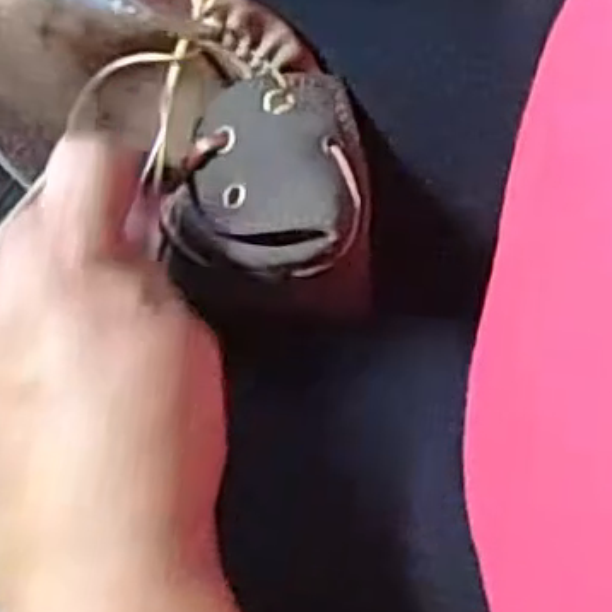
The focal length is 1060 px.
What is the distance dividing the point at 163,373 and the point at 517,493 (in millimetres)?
94

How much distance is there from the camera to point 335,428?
13.69 inches

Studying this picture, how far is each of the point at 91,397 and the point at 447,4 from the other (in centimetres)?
18.3

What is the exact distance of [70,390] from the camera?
0.26 meters

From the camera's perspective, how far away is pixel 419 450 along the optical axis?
35.2 cm

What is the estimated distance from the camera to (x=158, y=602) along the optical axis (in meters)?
0.25

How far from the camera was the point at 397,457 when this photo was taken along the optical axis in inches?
13.77

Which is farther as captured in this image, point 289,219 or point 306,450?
point 306,450

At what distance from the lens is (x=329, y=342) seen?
1.152 ft

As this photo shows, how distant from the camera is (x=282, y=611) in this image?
32.2 cm

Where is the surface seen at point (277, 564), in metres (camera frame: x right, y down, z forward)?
(-0.009, 0.077, 0.327)

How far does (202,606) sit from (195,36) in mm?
167

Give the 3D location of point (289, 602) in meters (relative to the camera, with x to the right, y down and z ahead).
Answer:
(-0.005, 0.087, 0.324)

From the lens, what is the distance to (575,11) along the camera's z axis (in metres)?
0.29

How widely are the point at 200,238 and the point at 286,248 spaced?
0.03m

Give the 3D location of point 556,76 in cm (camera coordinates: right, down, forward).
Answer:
(6.9, -6.3, 28.6)

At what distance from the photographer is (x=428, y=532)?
34.5 cm

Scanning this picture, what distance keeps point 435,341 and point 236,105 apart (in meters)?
0.11
